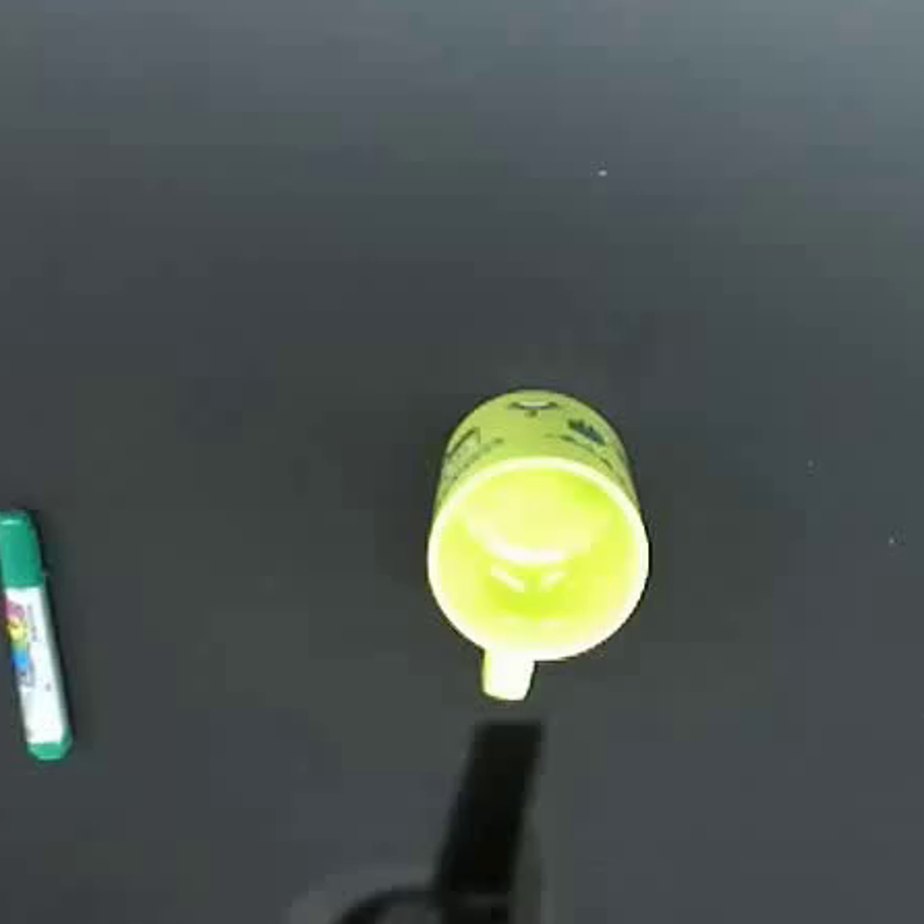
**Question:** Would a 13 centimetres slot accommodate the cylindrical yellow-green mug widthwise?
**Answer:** yes

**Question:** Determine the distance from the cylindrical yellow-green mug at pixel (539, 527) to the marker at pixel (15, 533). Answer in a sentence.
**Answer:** From the cylindrical yellow-green mug at pixel (539, 527) to the marker at pixel (15, 533) it is 23.0 centimetres.

